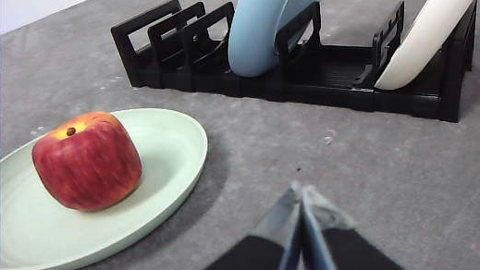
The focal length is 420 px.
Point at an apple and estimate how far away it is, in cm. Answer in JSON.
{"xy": [88, 159], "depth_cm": 30.0}
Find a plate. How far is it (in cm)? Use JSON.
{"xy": [170, 150], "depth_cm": 39.1}
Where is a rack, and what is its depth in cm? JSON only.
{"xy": [313, 77], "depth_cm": 48.0}
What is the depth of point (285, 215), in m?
0.11
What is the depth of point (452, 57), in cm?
35.0
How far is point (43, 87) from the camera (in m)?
0.57
